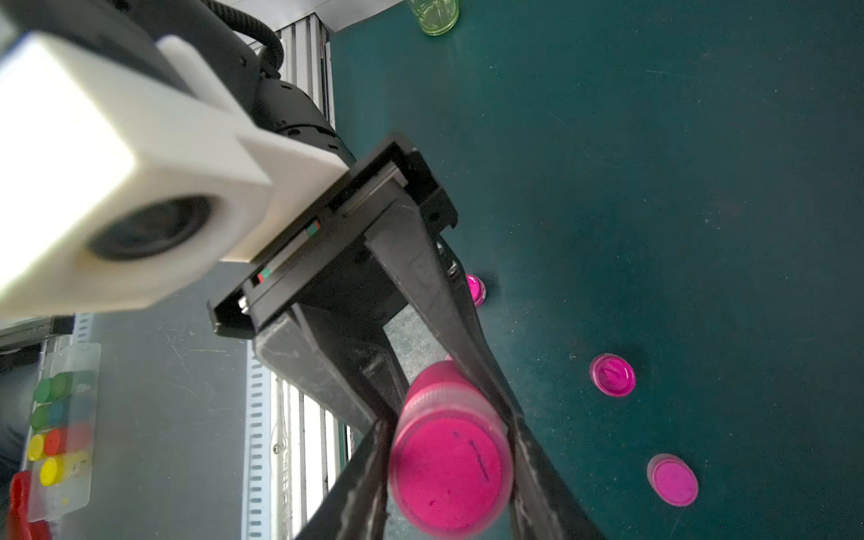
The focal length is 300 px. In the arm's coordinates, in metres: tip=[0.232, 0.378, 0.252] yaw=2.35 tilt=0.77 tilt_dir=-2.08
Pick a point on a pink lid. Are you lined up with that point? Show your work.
Pink lid: pixel (613, 375)
Spot straight below the gripper: (441, 436)
Gap right in the picture ≈ 0.102 m
Gap up in the picture ≈ 0.007 m
Picture right, in the arm's axes = (cos(yaw), sin(yaw)) = (cos(2.35), sin(2.35)) = (-0.703, 0.711)
Picture up, in the arm's axes = (-sin(yaw), cos(yaw)) = (-0.711, -0.703)
Move = gap right × picture right + gap up × picture up = 0.102 × (-0.703, 0.711) + 0.007 × (-0.711, -0.703) = (-0.077, 0.068) m
Goal = tip + move = (0.232, 0.378) + (-0.077, 0.068) = (0.155, 0.446) m
Length of the move = √((-0.077)² + 0.068²) = 0.103 m
Lined up (within 0.02 m)? 0.103 ≥ 0.02, so no
